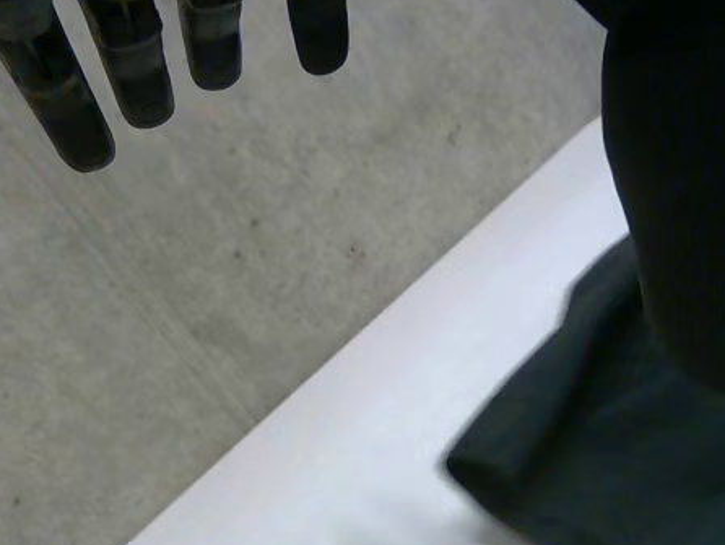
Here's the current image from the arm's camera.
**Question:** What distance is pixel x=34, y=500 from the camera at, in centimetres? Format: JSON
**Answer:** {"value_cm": 56}

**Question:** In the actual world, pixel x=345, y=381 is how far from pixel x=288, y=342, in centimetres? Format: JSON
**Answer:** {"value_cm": 11}

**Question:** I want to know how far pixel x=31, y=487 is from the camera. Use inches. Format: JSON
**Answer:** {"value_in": 22}

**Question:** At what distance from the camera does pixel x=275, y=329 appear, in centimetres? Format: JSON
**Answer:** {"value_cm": 68}

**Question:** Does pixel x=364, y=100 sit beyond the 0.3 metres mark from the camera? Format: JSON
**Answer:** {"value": true}

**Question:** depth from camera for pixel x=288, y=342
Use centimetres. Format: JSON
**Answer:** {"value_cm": 69}

